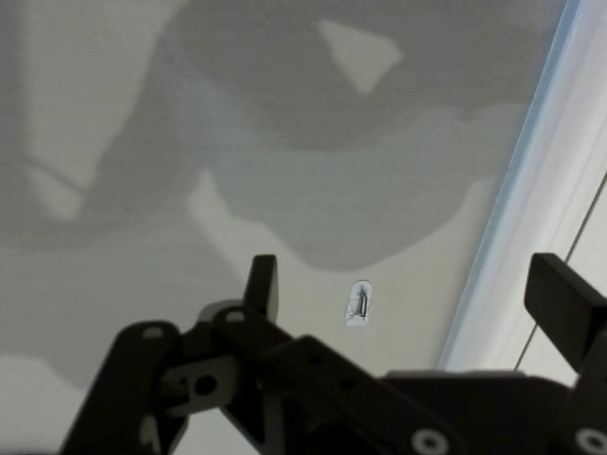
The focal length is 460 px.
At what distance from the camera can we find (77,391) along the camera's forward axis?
0.411 m

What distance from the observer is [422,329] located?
1.189 ft

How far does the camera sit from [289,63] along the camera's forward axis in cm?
26.4

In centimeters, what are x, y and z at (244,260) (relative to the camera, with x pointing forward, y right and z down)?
(33.5, -4.2, 2.3)

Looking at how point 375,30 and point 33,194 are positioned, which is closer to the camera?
point 375,30

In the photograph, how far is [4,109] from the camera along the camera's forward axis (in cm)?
28.4

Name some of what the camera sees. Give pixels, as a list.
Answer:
- small clear hook (358,304)

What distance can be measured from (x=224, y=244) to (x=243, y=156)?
0.069m

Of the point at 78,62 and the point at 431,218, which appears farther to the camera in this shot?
the point at 431,218

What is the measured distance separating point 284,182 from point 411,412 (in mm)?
238

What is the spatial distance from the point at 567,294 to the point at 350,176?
18.0 cm

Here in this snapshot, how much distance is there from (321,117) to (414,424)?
0.229 m

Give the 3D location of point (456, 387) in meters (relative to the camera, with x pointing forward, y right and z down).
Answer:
(0.092, 0.031, 0.032)

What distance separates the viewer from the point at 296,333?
0.368 m

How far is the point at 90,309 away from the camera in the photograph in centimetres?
36.3

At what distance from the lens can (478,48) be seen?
0.837 ft

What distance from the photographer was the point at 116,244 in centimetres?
33.2

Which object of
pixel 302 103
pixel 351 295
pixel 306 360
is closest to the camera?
pixel 306 360
